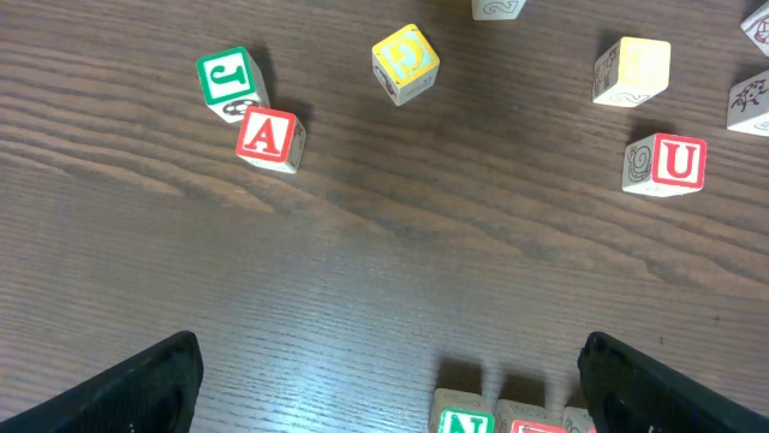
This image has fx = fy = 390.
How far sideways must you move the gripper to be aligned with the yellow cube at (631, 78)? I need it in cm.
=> right by 14.3 cm
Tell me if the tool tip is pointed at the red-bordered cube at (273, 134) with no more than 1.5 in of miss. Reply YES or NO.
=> NO
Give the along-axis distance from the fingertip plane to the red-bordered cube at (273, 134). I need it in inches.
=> 5.9 in
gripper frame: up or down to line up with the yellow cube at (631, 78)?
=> up
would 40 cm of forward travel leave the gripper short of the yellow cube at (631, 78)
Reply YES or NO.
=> NO
